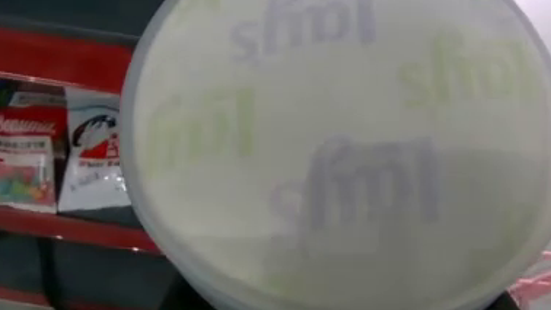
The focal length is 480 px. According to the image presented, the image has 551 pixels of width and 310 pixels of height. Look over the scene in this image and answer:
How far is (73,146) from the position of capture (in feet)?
2.442

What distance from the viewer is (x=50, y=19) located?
0.377 m

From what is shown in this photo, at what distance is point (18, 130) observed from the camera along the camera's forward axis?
754 millimetres

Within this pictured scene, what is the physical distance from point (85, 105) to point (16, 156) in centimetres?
13.0

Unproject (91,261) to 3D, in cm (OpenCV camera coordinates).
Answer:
(-42.1, 24.3, 107.8)

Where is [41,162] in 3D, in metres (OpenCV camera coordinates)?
(-0.362, 0.013, 0.743)

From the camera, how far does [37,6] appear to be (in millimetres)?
383

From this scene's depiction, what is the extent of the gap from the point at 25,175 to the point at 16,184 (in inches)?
0.74

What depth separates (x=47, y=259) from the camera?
107.4cm

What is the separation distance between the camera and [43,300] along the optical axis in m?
1.065

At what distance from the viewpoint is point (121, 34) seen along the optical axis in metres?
0.370

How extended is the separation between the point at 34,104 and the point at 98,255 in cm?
43.3

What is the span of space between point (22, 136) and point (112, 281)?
1.445ft

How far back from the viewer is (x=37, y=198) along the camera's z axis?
2.417ft

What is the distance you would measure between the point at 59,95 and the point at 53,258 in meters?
0.456

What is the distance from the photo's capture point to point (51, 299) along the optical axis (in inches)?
41.46

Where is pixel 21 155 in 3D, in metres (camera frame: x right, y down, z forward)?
(-0.395, 0.002, 0.746)

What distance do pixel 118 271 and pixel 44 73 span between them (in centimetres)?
78.0
